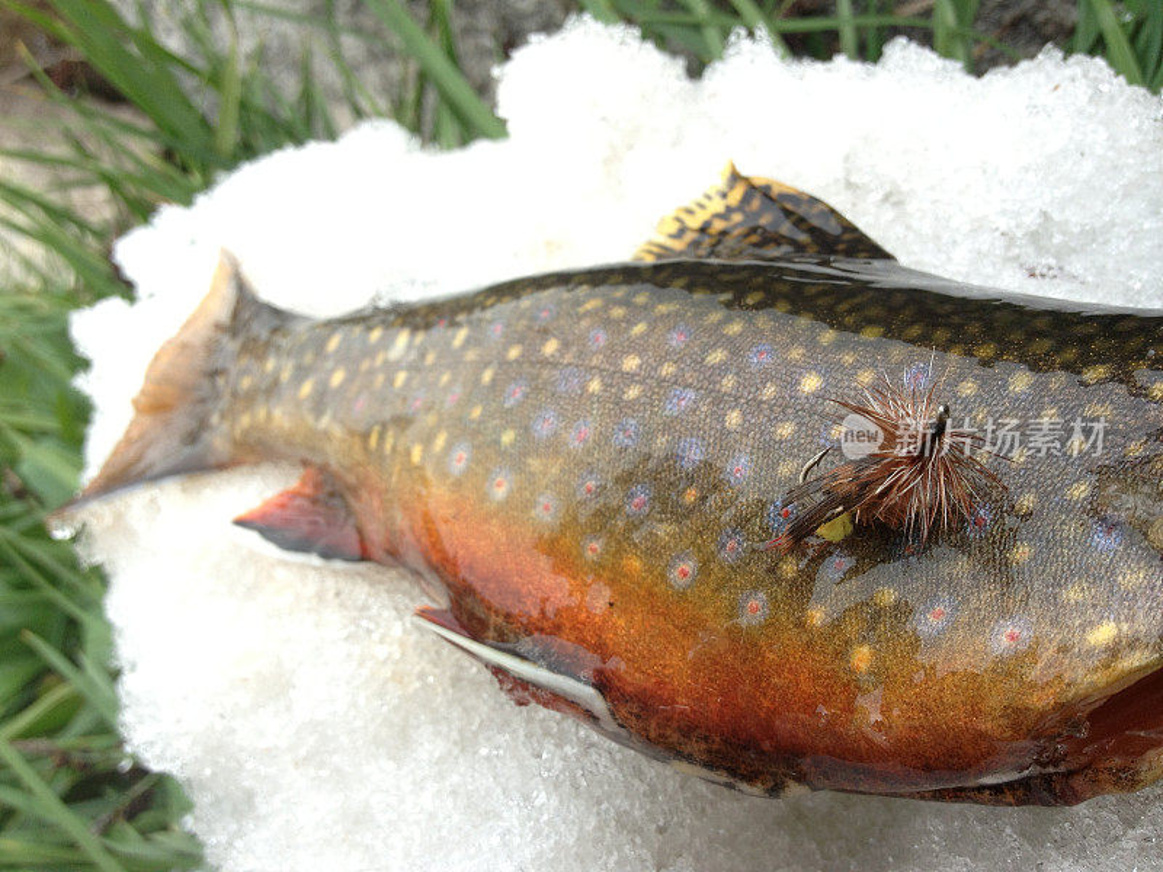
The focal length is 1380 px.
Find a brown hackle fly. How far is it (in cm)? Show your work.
Pixel: (896, 468)
Edge pixels: (768, 544), (980, 436)
Apparent span = sqrt((980 - 768)^2 + (544 - 436)^2) = 238 px
True span: about 2.8 cm
Distance from the camera = focal length * true span / apparent span = 1380 * 2.8 / 238 = 16.2 cm
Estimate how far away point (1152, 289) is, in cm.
21.4
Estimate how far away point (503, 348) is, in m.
0.200
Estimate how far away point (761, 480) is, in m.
0.173
